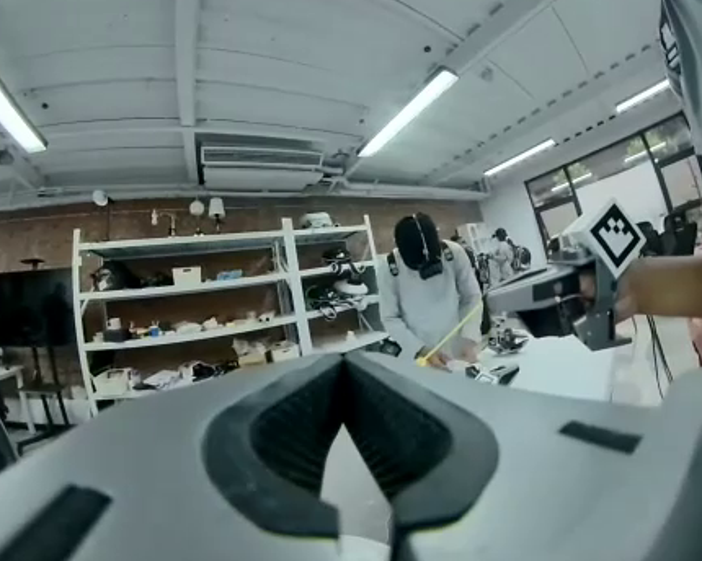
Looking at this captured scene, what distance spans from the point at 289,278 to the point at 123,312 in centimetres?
181.5

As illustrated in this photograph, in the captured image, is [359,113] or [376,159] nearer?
[359,113]

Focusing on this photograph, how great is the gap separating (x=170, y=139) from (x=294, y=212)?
1697mm

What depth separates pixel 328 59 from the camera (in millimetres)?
1321

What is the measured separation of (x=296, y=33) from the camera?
1051mm

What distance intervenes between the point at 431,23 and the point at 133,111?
7.932 feet

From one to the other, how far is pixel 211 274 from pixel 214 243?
542 mm

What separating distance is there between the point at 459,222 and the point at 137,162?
17.321 ft

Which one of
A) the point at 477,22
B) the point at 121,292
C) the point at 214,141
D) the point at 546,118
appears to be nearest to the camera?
the point at 477,22

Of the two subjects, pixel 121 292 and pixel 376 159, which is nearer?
pixel 121 292

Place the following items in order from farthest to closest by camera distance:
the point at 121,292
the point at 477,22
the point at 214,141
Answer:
the point at 214,141 → the point at 121,292 → the point at 477,22

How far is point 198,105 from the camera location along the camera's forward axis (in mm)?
1464

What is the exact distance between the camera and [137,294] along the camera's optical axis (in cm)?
163.6

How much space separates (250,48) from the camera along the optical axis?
1084 millimetres

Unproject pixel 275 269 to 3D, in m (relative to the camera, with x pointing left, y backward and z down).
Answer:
(0.855, -2.724, -0.106)

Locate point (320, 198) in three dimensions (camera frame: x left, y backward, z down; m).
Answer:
(0.421, -3.283, -1.142)

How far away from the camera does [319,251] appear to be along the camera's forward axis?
10.101ft

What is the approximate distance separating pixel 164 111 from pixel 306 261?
2164mm

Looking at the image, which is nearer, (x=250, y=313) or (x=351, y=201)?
(x=250, y=313)

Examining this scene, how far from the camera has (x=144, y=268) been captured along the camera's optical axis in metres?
2.170

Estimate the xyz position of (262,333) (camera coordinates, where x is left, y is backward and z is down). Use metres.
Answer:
(0.966, -2.653, 0.603)

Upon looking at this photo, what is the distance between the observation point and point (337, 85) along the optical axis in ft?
5.287

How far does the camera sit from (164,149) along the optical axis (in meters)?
1.923
